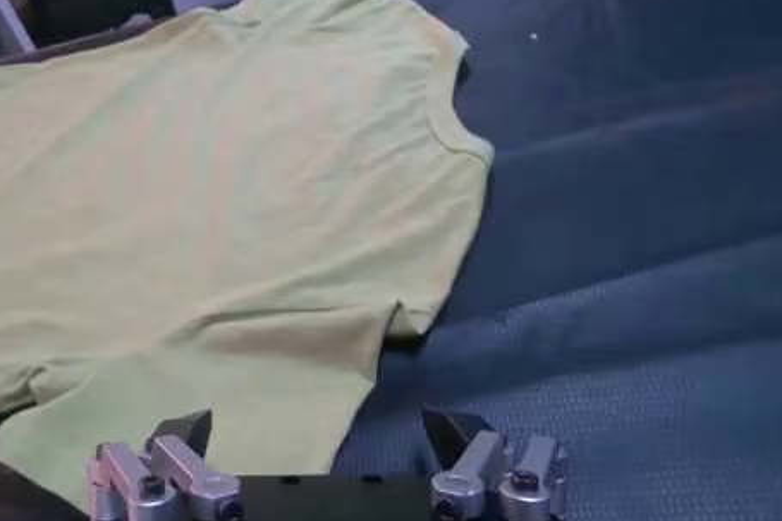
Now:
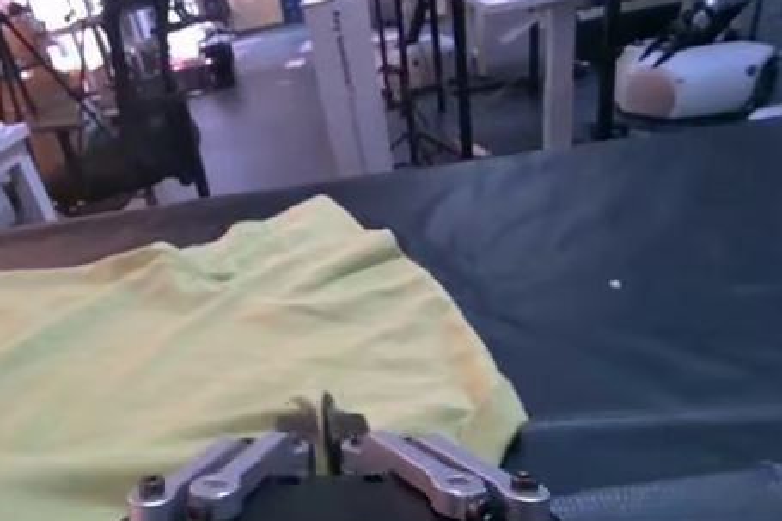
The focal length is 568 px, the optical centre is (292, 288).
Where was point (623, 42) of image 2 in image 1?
out of view
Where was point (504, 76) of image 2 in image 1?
out of view
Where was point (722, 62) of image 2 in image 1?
out of view
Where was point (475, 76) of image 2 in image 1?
out of view
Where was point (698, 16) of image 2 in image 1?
out of view
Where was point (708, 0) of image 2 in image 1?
out of view
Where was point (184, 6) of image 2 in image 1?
out of view
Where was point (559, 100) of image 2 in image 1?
out of view
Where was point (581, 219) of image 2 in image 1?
out of view
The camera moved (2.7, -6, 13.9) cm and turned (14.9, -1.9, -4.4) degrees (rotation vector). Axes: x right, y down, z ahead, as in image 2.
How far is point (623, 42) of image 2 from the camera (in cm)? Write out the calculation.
In image 1: out of view, so can't triangulate
Estimated depth ≈ 309.8 cm
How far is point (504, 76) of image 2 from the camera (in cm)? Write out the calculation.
In image 1: out of view, so can't triangulate
Estimated depth ≈ 322.3 cm
